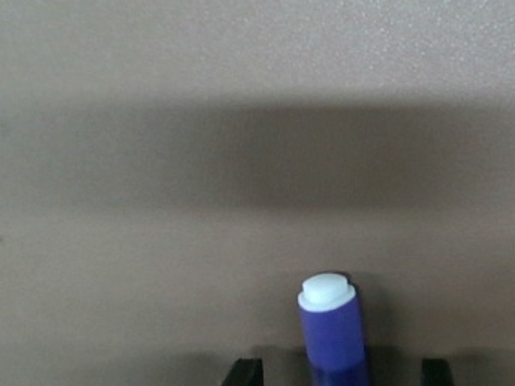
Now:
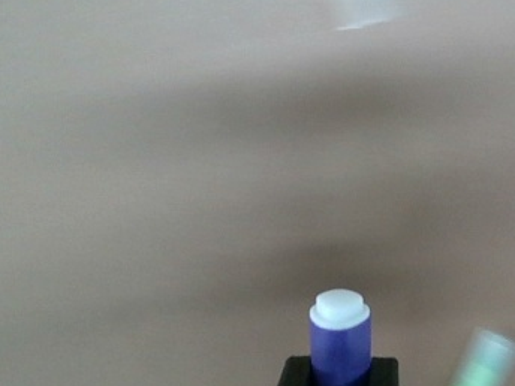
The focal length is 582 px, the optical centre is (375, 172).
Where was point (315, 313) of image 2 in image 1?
moved
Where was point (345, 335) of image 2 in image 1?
moved
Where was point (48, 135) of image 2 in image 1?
out of view
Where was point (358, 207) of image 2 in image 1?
out of view
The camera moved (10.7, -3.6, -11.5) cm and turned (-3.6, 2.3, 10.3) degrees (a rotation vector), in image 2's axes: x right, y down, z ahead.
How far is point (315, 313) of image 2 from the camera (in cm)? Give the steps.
In image 1: it moved, so can't triangulate
Estimated depth ≈ 14.9 cm
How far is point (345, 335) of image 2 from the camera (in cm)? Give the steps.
In image 1: it moved, so can't triangulate
Estimated depth ≈ 14.5 cm
